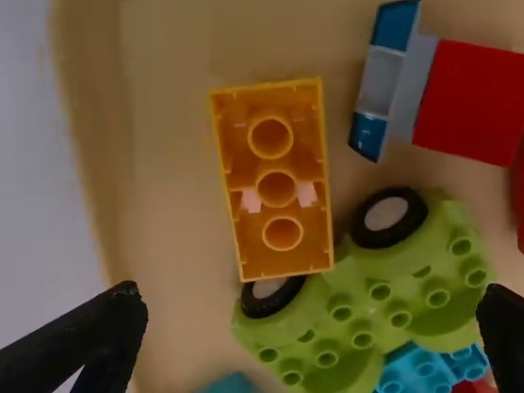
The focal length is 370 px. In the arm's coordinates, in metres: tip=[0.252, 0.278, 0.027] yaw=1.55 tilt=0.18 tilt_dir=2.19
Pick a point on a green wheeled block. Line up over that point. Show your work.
Green wheeled block: pixel (367, 313)
Going straight down, the gripper lands at: (297, 241)
Gap right in the image ≈ 0.026 m
Gap up in the image ≈ -0.034 m
Image right, in the arm's axes = (cos(yaw), sin(yaw)) = (cos(1.55), sin(1.55)) = (0.021, 1.000)
Image up, in the arm's axes = (-sin(yaw), cos(yaw)) = (-1.000, 0.021)
Move = gap right · image right + gap up · image up = 0.026 · (0.021, 1.000) + (-0.034) · (-1.000, 0.021) = (0.035, 0.025) m
New position = tip + move = (0.252, 0.278) + (0.035, 0.025) = (0.287, 0.303) m
Length of the move = √(0.035² + 0.025²) = 0.043 m
Already lined up (within 0.02 m)? 0.043 ≥ 0.02, so no
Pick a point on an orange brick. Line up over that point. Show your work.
Orange brick: pixel (274, 162)
Going straight down, the gripper lands at: (297, 241)
Gap right in the image ≈ -0.007 m
Gap up in the image ≈ 0.028 m
Image right, in the arm's axes = (cos(yaw), sin(yaw)) = (cos(1.55), sin(1.55)) = (0.021, 1.000)
Image up, in the arm's axes = (-sin(yaw), cos(yaw)) = (-1.000, 0.021)
Move = gap right · image right + gap up · image up = -0.007 · (0.021, 1.000) + 0.028 · (-1.000, 0.021) = (-0.028, -0.006) m
New position = tip + move = (0.252, 0.278) + (-0.028, -0.006) = (0.224, 0.272) m
Length of the move = √((-0.028)² + (-0.006)²) = 0.029 m
Already lined up (within 0.02 m)? 0.029 ≥ 0.02, so no
